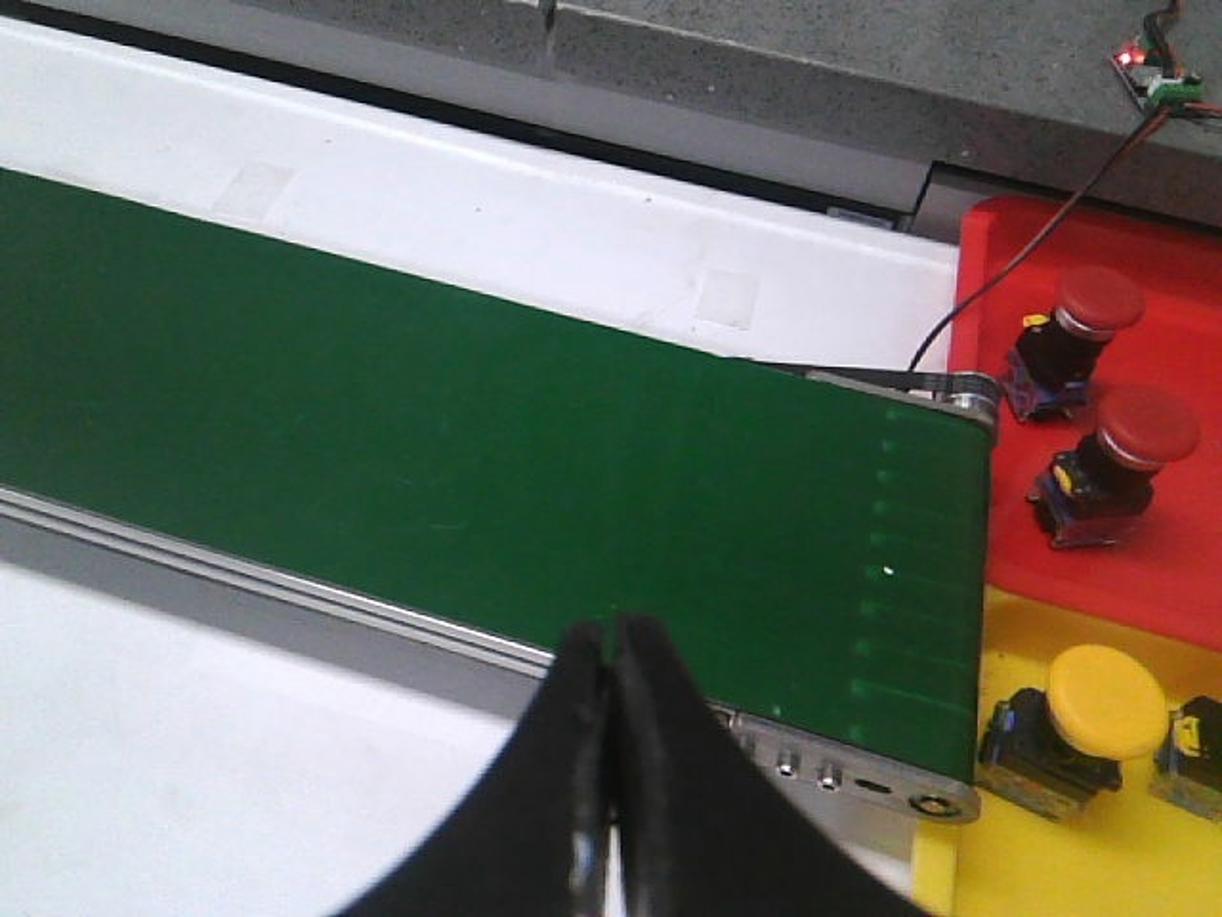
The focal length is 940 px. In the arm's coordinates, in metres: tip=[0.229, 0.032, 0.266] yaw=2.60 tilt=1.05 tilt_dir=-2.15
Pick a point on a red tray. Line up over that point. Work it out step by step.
Red tray: at (1156, 583)
Where the gripper would land: below the picture
Gap right in the picture ~ 0.251 m
Gap up in the picture ~ 0.163 m
Picture right, in the arm's axes = (cos(yaw), sin(yaw)) = (cos(2.60), sin(2.60)) = (-0.857, 0.516)
Picture up, in the arm's axes = (-sin(yaw), cos(yaw)) = (-0.516, -0.857)
Move = gap right * picture right + gap up * picture up = 0.251 * (-0.857, 0.516) + 0.163 * (-0.516, -0.857) = (-0.299, -0.010) m
Target = tip + move = (0.229, 0.032) + (-0.299, -0.010) = (-0.070, 0.022) m
Distance to move = sqrt((-0.299)**2 + (-0.010)**2) = 0.299 m
Already lined up (within 0.02 m)? 0.299 >= 0.02, so no
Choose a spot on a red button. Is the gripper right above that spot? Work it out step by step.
Red button: at (1148, 428)
Where the gripper would land: below the picture
Gap right in the picture ~ 0.218 m
Gap up in the picture ~ 0.186 m
Picture right, in the arm's axes = (cos(yaw), sin(yaw)) = (cos(2.60), sin(2.60)) = (-0.857, 0.516)
Picture up, in the arm's axes = (-sin(yaw), cos(yaw)) = (-0.516, -0.857)
Move = gap right * picture right + gap up * picture up = 0.218 * (-0.857, 0.516) + 0.186 * (-0.516, -0.857) = (-0.283, -0.047) m
Target = tip + move = (0.229, 0.032) + (-0.283, -0.047) = (-0.054, -0.015) m
Distance to move = sqrt((-0.283)**2 + (-0.047)**2) = 0.287 m
Lined up (within 0.02 m)? 0.287 >= 0.02, so no
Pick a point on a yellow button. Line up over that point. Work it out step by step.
Yellow button: at (1104, 698)
Where the gripper would land: below the picture
Gap right in the picture ~ 0.166 m
Gap up in the picture ~ 0.078 m
Picture right, in the arm's axes = (cos(yaw), sin(yaw)) = (cos(2.60), sin(2.60)) = (-0.857, 0.516)
Picture up, in the arm's axes = (-sin(yaw), cos(yaw)) = (-0.516, -0.857)
Move = gap right * picture right + gap up * picture up = 0.166 * (-0.857, 0.516) + 0.078 * (-0.516, -0.857) = (-0.183, 0.019) m
Target = tip + move = (0.229, 0.032) + (-0.183, 0.019) = (0.046, 0.051) m
Distance to move = sqrt((-0.183)**2 + 0.019**2) = 0.184 m
Already lined up (within 0.02 m)? 0.184 >= 0.02, so no
